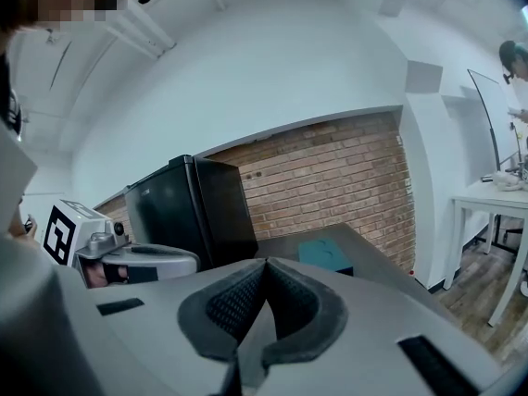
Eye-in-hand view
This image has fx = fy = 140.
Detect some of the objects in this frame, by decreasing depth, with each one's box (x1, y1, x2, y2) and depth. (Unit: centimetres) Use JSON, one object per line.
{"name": "teal box", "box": [298, 240, 353, 276], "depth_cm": 44.5}
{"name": "black mini fridge", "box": [125, 155, 258, 270], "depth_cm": 37.7}

